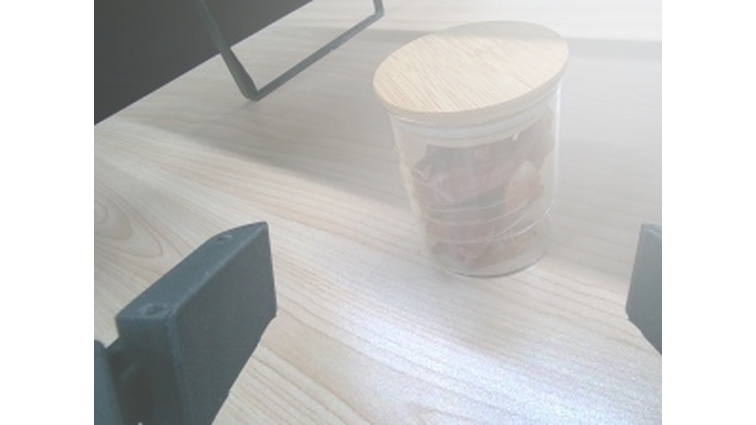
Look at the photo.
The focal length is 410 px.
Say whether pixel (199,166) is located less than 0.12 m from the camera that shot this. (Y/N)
N
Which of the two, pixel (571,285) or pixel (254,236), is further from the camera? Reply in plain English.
My answer is pixel (571,285).
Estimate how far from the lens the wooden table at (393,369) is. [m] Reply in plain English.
The depth is 0.148 m.
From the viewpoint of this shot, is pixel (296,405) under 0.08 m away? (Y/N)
N
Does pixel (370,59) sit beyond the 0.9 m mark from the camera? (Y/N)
N
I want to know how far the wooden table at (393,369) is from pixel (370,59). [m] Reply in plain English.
My estimate is 0.295 m.
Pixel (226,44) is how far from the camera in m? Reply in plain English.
Pixel (226,44) sits about 0.339 m away.
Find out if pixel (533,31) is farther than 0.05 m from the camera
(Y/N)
Y
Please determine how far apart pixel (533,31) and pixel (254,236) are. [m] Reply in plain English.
About 0.108 m, straight-line.
